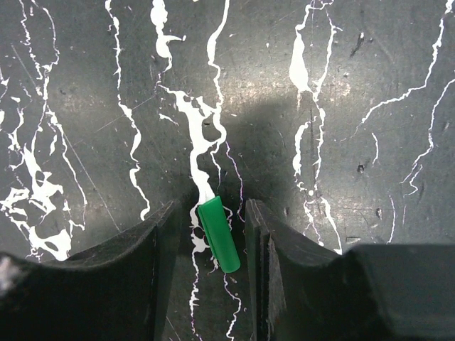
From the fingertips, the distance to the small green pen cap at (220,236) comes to 1.7 centimeters.
